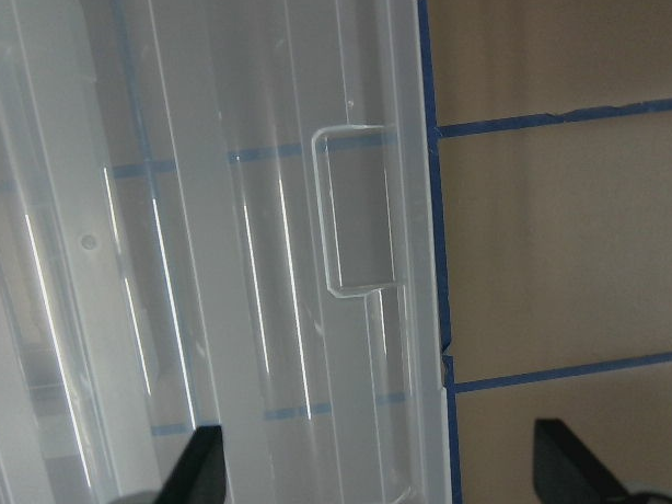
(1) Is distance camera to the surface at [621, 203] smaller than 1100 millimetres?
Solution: yep
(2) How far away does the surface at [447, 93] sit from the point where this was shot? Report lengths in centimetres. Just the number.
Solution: 42.7
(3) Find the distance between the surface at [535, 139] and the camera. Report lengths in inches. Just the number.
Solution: 17.3
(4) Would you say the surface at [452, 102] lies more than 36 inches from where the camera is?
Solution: nope
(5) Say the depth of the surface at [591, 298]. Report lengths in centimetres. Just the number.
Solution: 47.5
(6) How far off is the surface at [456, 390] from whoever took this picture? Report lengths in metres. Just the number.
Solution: 0.486
